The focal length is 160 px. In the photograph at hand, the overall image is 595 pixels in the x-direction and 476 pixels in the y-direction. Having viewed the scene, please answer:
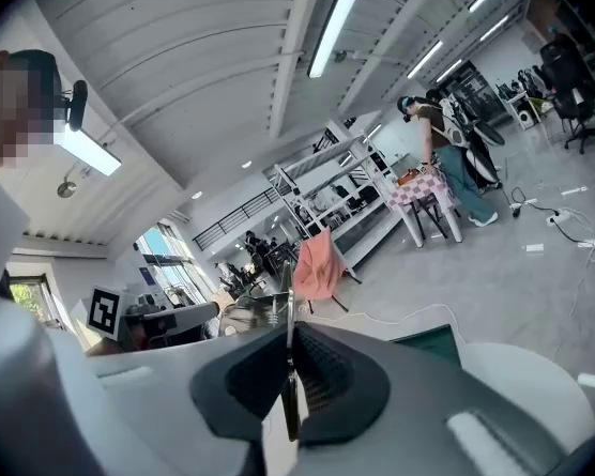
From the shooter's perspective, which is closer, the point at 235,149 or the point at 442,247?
the point at 442,247

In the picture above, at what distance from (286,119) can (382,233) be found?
2.69 m

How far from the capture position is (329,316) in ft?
5.85

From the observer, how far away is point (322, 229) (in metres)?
2.15

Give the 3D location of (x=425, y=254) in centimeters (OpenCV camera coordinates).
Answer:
(142.5, 17.0, 151.8)

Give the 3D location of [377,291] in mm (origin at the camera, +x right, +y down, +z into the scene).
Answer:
(868, 577, 1594)

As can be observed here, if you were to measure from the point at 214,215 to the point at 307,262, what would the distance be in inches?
211.53

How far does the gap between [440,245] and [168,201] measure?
3734mm

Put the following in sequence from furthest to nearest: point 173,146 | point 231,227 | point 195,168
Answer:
point 231,227, point 195,168, point 173,146

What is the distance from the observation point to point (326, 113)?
3.07m

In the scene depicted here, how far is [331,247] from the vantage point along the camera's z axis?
1.87 meters

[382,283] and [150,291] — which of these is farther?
[150,291]

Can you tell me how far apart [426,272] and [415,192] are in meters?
0.79

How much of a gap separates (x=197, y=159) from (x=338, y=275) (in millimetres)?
2672

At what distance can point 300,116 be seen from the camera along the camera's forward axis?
2740 mm

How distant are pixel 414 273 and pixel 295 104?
310.9cm

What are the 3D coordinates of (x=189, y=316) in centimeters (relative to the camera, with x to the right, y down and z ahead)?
(-15.2, 10.9, 18.7)

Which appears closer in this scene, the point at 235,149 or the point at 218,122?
the point at 218,122

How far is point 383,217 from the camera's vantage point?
327.4 cm

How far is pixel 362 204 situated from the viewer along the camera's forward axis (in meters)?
4.84

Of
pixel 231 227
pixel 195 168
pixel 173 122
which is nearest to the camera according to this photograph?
pixel 173 122

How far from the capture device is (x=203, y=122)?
1.64 m

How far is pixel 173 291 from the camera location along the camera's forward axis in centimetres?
329.2
